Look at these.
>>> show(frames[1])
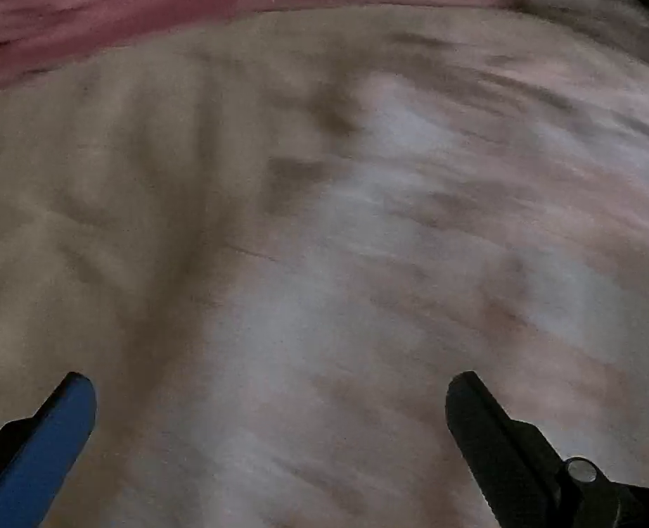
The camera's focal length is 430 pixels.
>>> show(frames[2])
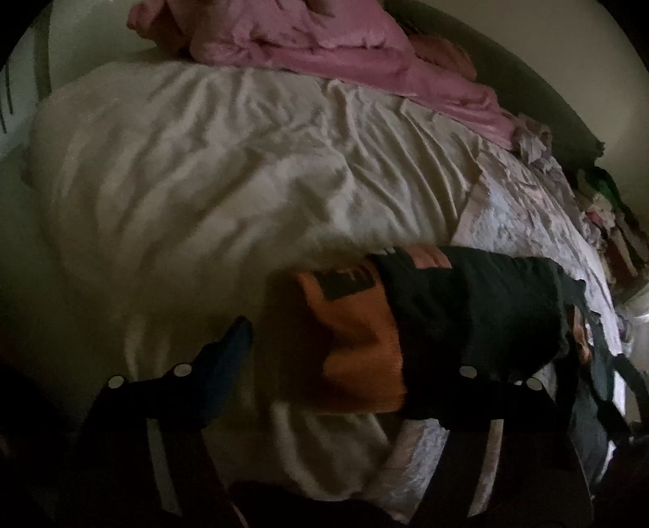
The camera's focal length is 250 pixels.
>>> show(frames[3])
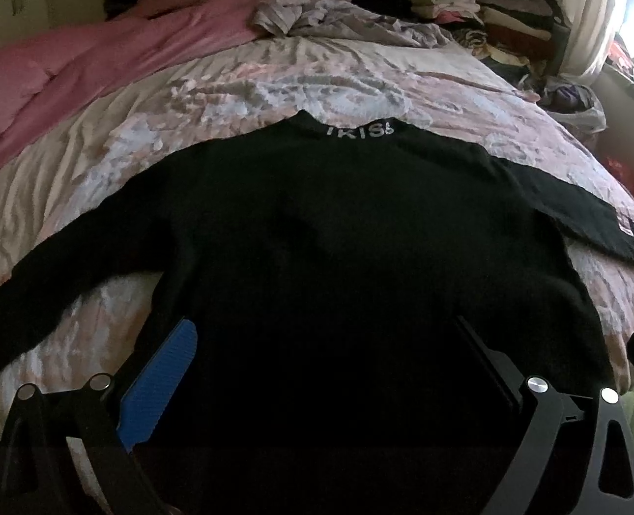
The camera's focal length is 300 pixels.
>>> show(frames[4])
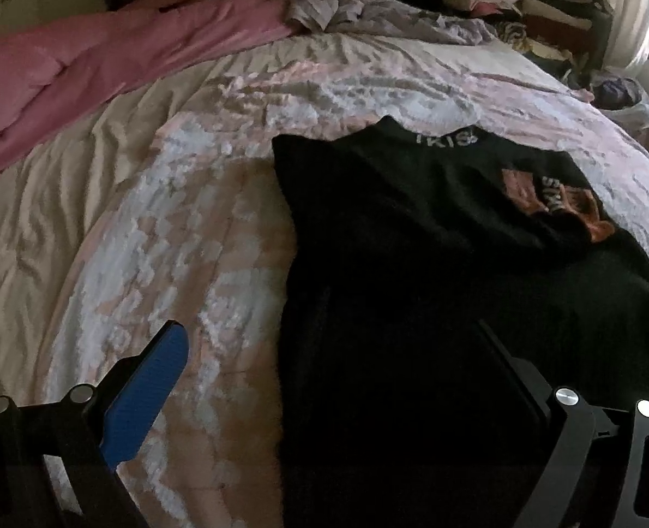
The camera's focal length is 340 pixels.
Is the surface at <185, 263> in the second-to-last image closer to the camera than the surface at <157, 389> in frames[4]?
No.
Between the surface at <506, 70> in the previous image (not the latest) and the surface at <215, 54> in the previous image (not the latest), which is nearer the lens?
surface at <215, 54> in the previous image (not the latest)
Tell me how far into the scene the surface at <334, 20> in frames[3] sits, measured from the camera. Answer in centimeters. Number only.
79.8
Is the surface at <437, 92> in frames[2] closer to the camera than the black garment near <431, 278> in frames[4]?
No.
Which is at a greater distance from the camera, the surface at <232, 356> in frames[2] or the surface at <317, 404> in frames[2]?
surface at <317, 404> in frames[2]
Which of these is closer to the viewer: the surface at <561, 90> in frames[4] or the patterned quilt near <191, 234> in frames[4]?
patterned quilt near <191, 234> in frames[4]
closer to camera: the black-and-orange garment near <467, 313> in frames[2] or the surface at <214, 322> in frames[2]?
surface at <214, 322> in frames[2]
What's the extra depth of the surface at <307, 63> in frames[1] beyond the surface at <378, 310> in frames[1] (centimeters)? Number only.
21.7
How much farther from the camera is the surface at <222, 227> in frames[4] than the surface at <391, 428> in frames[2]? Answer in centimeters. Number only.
17.4
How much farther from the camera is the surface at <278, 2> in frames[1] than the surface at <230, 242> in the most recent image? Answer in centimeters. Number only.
31.6
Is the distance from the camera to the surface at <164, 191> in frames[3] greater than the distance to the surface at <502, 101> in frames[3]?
No.
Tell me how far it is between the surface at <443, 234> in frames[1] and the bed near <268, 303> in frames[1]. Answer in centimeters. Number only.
11.5
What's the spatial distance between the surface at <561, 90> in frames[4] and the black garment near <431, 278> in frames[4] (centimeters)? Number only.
79.5
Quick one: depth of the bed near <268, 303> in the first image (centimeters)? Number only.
21.7
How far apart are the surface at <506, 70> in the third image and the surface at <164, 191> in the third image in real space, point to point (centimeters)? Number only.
181.2
